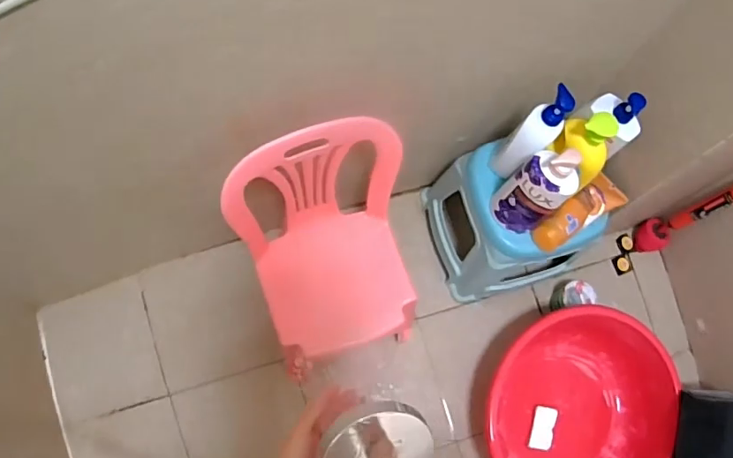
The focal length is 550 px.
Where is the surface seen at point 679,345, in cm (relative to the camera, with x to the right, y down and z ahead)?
(87.7, 30.2, 132.6)

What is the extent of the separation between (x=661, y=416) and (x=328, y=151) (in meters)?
1.072

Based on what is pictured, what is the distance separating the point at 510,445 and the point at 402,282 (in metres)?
0.530

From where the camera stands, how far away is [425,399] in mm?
1251

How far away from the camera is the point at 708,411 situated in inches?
43.61

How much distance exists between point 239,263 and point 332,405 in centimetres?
83.3

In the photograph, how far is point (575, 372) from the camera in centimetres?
128.8

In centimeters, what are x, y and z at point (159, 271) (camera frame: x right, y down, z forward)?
(-52.2, 9.2, 130.4)

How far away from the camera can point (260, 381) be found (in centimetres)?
127.8

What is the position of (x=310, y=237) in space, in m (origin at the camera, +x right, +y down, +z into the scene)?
(-0.108, 0.015, 1.054)

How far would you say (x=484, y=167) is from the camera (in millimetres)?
1075

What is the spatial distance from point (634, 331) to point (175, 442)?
3.767 feet

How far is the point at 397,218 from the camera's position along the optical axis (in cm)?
141.7

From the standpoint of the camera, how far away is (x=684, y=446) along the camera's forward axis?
1.122m

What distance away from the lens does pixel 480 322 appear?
53.39 inches

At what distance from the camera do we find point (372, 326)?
1042 millimetres
